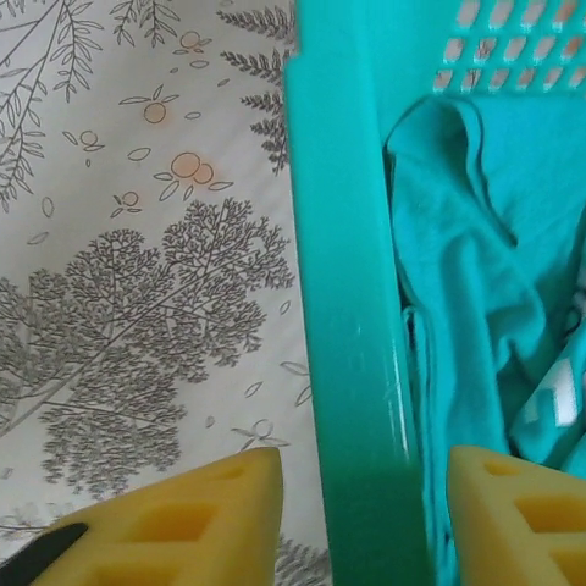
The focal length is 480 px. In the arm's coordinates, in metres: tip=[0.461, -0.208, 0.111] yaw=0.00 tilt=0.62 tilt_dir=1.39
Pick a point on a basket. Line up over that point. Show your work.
Basket: pixel (341, 243)
Going straight down, the gripper lands at: (366, 467)
Error right in the picture ≈ -0.006 m
Error up in the picture ≈ 0.042 m
Picture right, in the arm's axes = (cos(yaw), sin(yaw)) = (cos(0.00), sin(0.00)) = (1.000, 0.000)
Picture up, in the arm's axes = (-sin(yaw), cos(yaw)) = (0.000, 1.000)
Move = error right × picture right + error up × picture up = -0.006 × (1.000, 0.000) + 0.042 × (0.000, 1.000) = (-0.006, 0.042) m
New position = tip + move = (0.461, -0.208) + (-0.006, 0.042) = (0.455, -0.166) m
Length of the move = √((-0.006)² + 0.042²) = 0.042 m
Lined up before moving (within 0.02 m)? 0.042 ≥ 0.02, so no
